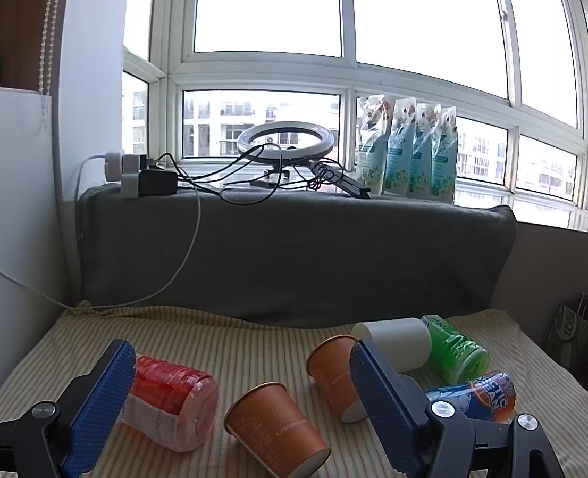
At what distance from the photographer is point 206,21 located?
107.6 centimetres

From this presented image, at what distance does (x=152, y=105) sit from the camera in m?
1.084

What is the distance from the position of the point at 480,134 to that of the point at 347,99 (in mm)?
704

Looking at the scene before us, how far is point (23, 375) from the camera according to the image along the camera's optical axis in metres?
0.290

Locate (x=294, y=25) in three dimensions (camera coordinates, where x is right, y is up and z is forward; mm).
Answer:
(36, 862, 1123)

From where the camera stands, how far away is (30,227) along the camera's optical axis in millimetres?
401

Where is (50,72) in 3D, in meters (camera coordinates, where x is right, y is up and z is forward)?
(-0.409, 0.305, 0.398)

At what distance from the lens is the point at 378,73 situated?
3.934ft

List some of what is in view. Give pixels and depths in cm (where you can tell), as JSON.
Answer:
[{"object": "grey cushion", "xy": [292, 258], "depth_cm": 53.2}, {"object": "ring light", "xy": [284, 141]}, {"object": "white cup", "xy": [396, 344], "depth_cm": 37.9}, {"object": "orange paper cup", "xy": [276, 426], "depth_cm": 24.4}, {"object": "red clear cup", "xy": [170, 397]}, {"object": "blue-orange cup", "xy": [476, 394], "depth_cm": 27.6}]

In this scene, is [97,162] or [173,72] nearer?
[97,162]

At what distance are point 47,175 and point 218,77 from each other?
0.867 m

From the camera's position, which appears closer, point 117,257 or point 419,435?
point 419,435

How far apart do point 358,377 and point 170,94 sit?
128.0 centimetres

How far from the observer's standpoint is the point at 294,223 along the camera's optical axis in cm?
52.2

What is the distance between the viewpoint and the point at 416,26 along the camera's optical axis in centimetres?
118.1

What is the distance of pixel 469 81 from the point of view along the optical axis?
1.276m

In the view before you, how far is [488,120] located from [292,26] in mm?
988

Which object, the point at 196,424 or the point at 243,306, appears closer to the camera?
the point at 196,424
